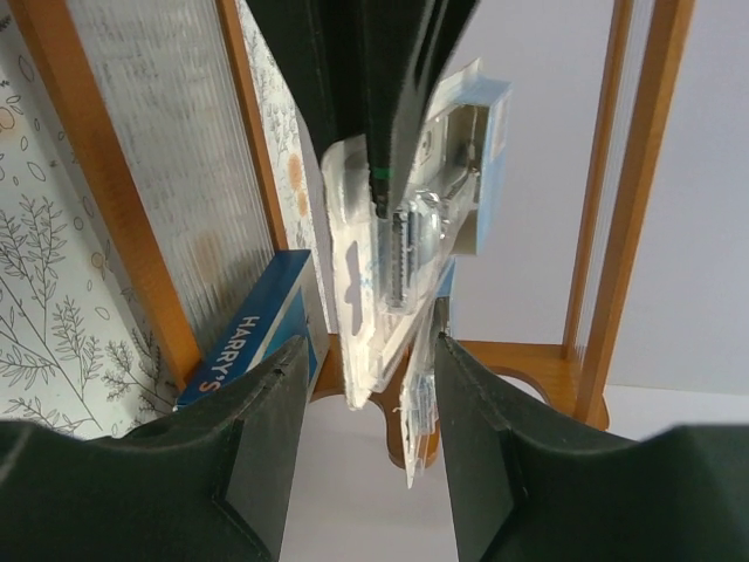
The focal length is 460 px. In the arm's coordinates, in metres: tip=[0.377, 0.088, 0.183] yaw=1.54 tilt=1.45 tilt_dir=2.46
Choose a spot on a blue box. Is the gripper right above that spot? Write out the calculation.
Blue box: pixel (282, 309)
Where the gripper would land: (347, 344)
Gap right in the picture ≈ 0.181 m (measured in the arm's xy plane; from this camera angle, the point appears left of the landing spot)
Gap up in the picture ≈ 0.009 m
Picture right, in the arm's axes = (cos(yaw), sin(yaw)) = (cos(1.54), sin(1.54)) = (0.031, 1.000)
Picture up, in the arm's axes = (-sin(yaw), cos(yaw)) = (-1.000, 0.031)
Move = gap right * picture right + gap up * picture up = 0.181 * (0.031, 1.000) + 0.009 * (-1.000, 0.031) = (-0.003, 0.181) m
Goal = tip + move = (0.377, 0.088) + (-0.003, 0.181) = (0.374, 0.269) m
Length of the move = sqrt((-0.003)^2 + 0.181^2) = 0.181 m
Lined up (within 0.02 m)? 0.181 >= 0.02, so no
